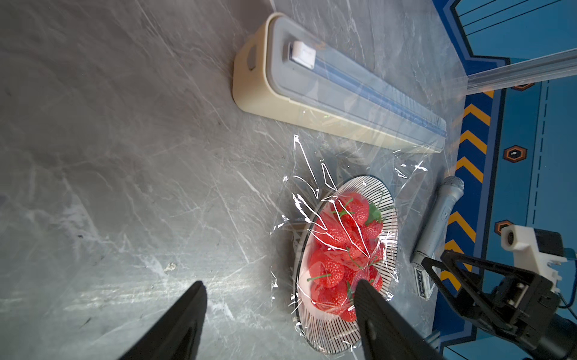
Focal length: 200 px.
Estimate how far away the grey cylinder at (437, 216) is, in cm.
46.3
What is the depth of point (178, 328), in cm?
6.7
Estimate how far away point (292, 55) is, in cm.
13.4
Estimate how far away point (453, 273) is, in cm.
25.9
